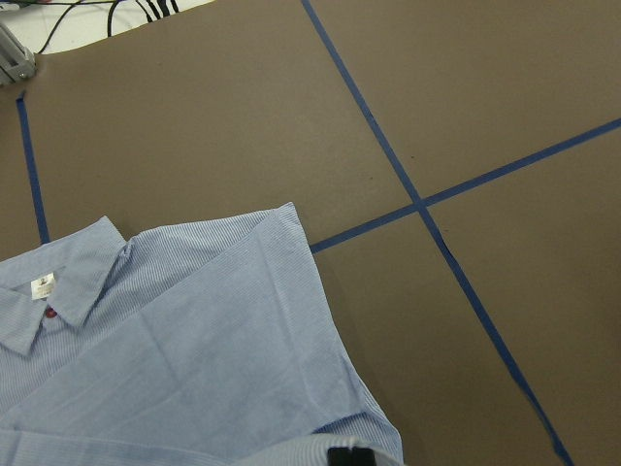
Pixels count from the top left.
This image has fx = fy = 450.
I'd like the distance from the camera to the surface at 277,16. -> 0.610 m
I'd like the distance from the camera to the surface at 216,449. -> 0.398 m
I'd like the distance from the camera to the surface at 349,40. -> 0.585 m
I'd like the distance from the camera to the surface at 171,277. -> 0.472 m
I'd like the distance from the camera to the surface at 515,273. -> 0.450 m
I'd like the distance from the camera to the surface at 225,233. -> 0.487 m
